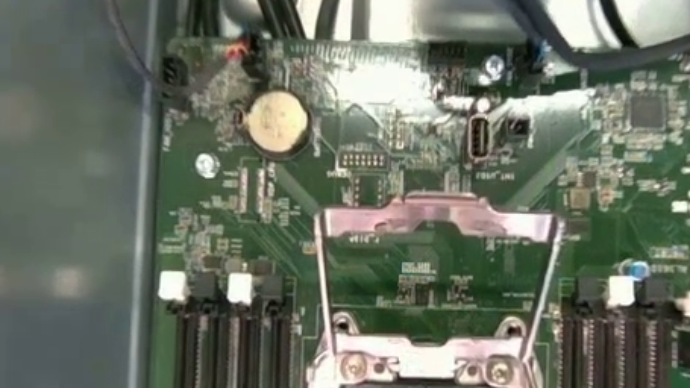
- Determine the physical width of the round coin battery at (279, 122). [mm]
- The real width of the round coin battery at (279, 122) is roughly 23 mm.
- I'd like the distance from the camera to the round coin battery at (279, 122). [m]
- The z-distance from the camera to the round coin battery at (279, 122) is 0.195 m.
